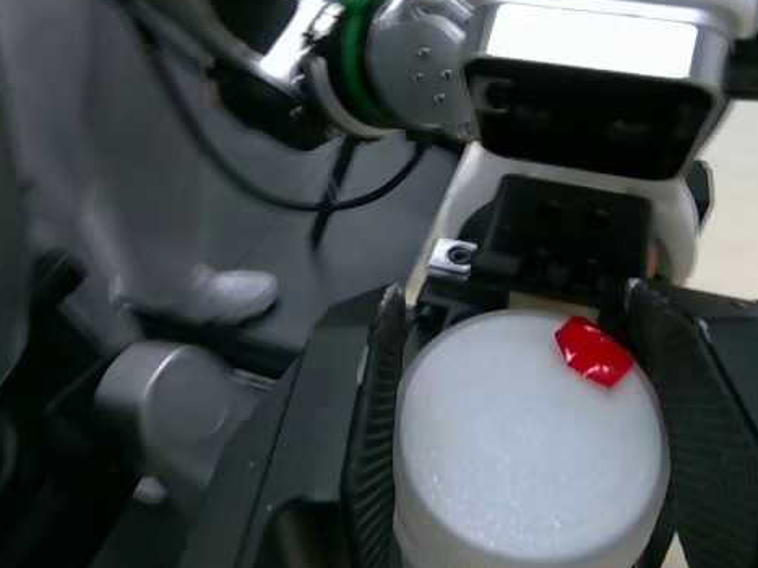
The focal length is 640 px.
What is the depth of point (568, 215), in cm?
12.7
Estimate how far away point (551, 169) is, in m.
0.127
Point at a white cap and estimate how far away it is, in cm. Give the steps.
Position in the image: (534, 468)
Edge pixels: (396, 459), (667, 481)
Size in the image = √((667 − 396)² + (481 − 459)²) = 272 px
Real size ≈ 3.5 cm
Depth = focal length × real size ÷ size in the image = 640 × 3.5 ÷ 272 = 8.2 cm
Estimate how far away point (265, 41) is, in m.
0.294
